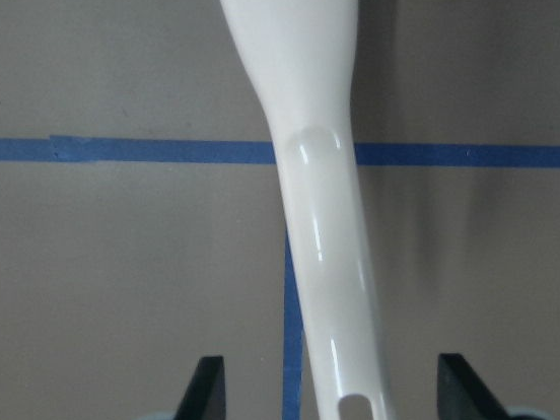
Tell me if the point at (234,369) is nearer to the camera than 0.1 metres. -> no
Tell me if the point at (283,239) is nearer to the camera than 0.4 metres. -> yes
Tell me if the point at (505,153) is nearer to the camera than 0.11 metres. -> no
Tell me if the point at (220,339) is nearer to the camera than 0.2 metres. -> no
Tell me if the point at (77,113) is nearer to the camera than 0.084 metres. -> no
